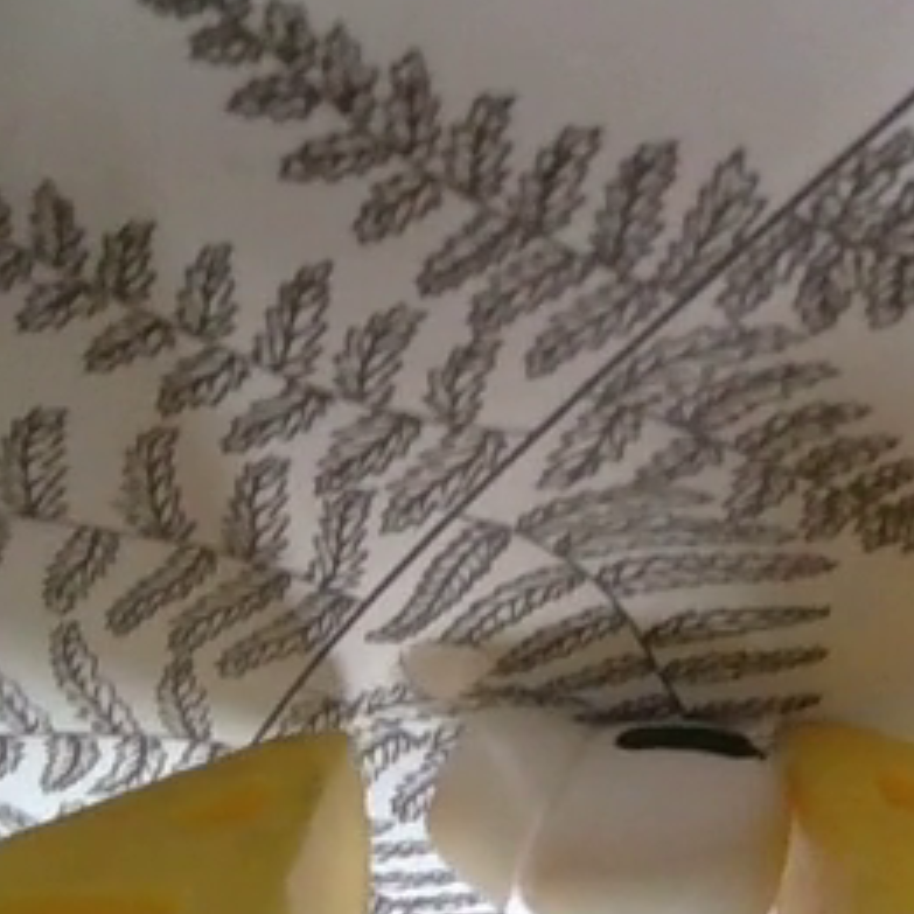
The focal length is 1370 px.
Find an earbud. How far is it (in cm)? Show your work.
Pixel: (614, 845)
Endpoints: (467, 726), (767, 913)
Size in pixels = sqrt((767 - 467)**2 + (913 - 726)**2) = 354 px
True size ~ 2.2 cm
Distance = focal length * true size / size in pixels = 1370 * 2.2 / 354 = 8.5 cm
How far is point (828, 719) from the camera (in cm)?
8.8
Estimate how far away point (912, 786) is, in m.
0.079
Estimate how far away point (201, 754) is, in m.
0.102
